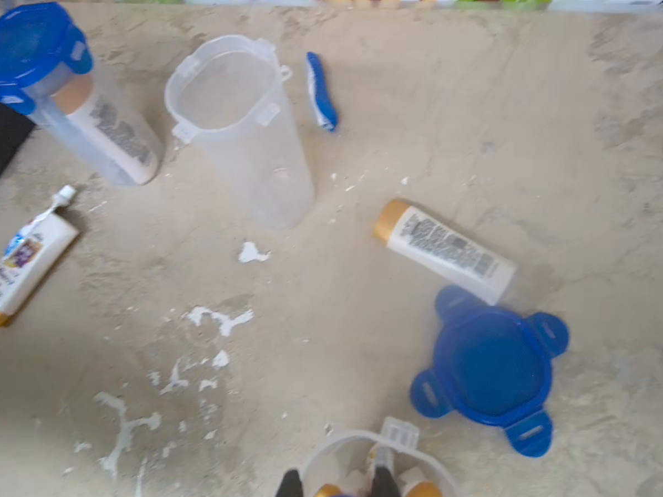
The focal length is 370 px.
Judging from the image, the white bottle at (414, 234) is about 4.6 in long.
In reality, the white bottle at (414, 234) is 1.4 in wide.
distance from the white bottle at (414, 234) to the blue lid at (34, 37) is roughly 13.3 in
